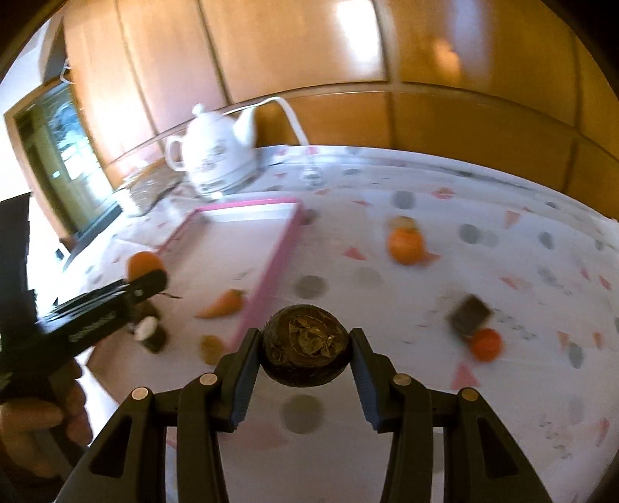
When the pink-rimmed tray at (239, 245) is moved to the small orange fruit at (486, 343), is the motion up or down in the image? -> Down.
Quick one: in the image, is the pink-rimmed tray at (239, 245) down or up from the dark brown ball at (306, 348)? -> Up.
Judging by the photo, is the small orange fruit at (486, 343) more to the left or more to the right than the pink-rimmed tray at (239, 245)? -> Right.
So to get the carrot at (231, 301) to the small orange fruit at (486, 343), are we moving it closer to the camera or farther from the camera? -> Closer.
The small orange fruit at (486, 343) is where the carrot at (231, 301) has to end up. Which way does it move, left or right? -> Right.
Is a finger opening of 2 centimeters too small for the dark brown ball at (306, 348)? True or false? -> True.
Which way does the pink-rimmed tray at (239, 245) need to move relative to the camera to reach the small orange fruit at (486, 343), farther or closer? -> Closer.
